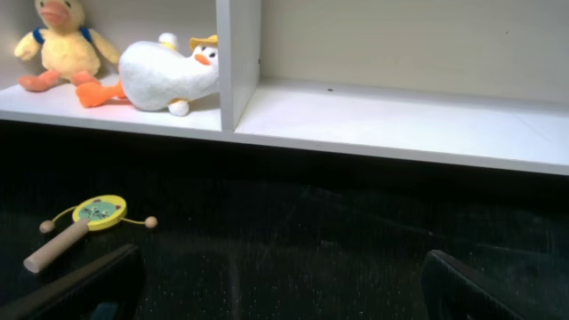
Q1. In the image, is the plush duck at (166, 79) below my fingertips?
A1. no

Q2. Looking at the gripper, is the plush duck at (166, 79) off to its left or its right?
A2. left

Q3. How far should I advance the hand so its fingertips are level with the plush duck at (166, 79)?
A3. ~25.1 cm

